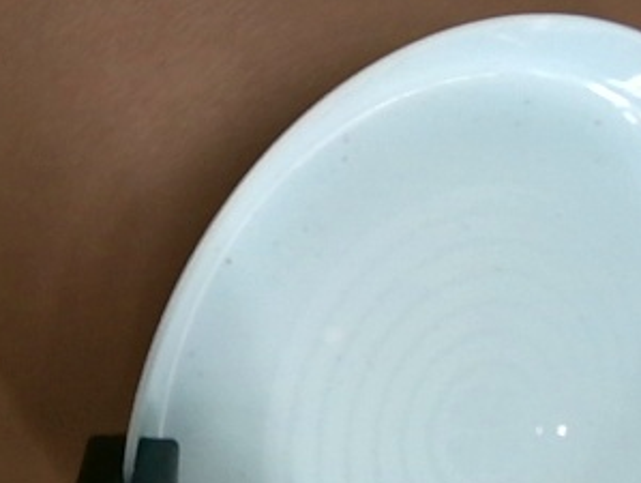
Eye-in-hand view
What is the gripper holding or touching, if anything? The edge of a pale plate
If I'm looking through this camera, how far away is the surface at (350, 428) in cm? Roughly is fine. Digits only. 18
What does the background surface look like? A plain brown surface
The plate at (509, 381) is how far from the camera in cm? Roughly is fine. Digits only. 19
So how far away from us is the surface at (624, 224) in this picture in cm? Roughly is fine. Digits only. 19
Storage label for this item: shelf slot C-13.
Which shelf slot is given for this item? The shelf slot given is C-13.
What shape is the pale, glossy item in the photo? It looks round, with a curved rim.
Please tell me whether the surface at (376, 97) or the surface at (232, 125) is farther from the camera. surface at (232, 125)
